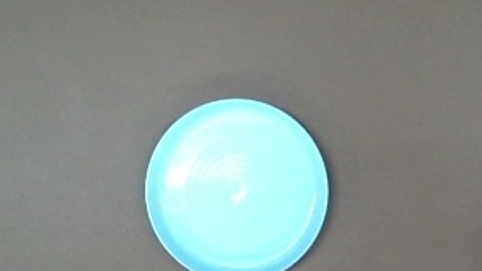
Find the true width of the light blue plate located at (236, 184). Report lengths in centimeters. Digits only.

18.6

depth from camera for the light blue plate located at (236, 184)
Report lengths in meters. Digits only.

0.640

